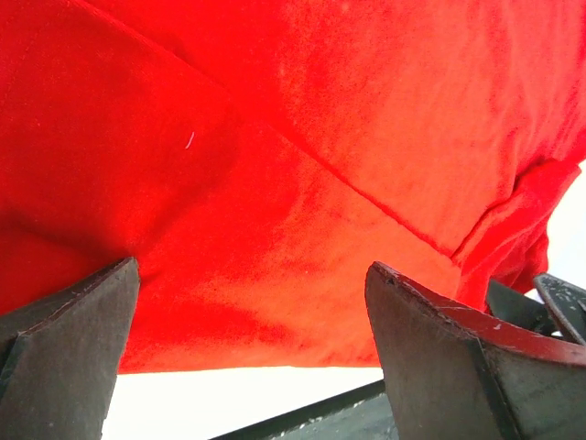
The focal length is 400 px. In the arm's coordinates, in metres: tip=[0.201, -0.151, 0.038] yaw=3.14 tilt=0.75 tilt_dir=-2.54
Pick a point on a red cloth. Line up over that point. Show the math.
Red cloth: pixel (263, 144)
Where the gripper would land: (211, 244)
Gap right in the picture ≈ 0.027 m
Gap up in the picture ≈ 0.038 m
Picture right, in the arm's axes = (cos(yaw), sin(yaw)) = (cos(3.14), sin(3.14)) = (-1.000, 0.002)
Picture up, in the arm's axes = (-sin(yaw), cos(yaw)) = (-0.002, -1.000)
Move = gap right * picture right + gap up * picture up = 0.027 * (-1.000, 0.002) + 0.038 * (-0.002, -1.000) = (-0.027, -0.038) m
Goal = tip + move = (0.201, -0.151) + (-0.027, -0.038) = (0.174, -0.189) m
Length of the move = sqrt((-0.027)^2 + (-0.038)^2) = 0.047 m
Already lined up (within 0.02 m)? 0.047 >= 0.02, so no
